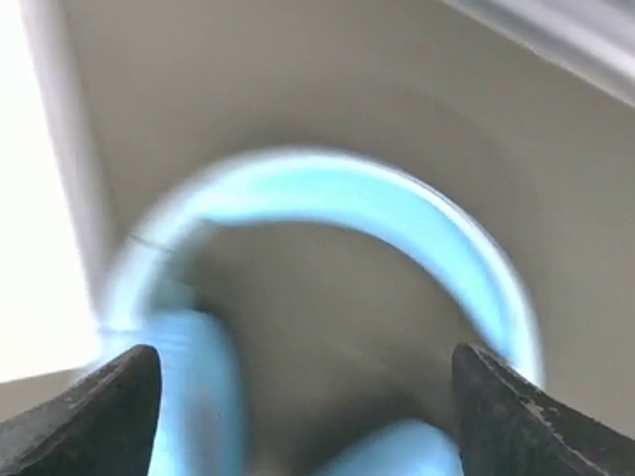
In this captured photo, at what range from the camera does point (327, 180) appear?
0.282m

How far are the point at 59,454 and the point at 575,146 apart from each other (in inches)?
10.20

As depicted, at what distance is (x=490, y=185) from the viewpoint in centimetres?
30.1

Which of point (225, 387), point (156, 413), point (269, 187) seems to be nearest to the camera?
point (156, 413)

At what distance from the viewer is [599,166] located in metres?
0.288

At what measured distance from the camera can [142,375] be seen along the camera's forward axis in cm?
12.9

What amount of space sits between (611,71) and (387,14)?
102 mm

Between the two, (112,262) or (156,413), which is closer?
(156,413)

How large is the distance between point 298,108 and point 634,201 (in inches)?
6.12

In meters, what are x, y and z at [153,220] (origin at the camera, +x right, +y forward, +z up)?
(-0.084, 0.346, 0.009)

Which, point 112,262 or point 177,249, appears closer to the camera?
point 177,249

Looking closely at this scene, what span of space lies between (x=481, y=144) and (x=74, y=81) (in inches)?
8.26

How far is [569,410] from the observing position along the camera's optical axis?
103 millimetres

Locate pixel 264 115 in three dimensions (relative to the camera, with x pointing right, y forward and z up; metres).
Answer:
(-0.025, 0.326, 0.059)

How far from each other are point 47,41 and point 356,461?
263 millimetres

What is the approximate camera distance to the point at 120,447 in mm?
115

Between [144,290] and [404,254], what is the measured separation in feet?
0.390

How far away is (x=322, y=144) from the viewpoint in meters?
0.320

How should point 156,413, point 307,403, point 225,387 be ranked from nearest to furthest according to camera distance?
point 156,413, point 225,387, point 307,403

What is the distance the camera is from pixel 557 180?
293 mm

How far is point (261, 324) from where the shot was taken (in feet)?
1.101

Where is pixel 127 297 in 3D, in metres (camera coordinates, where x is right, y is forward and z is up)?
(-0.082, 0.290, -0.026)
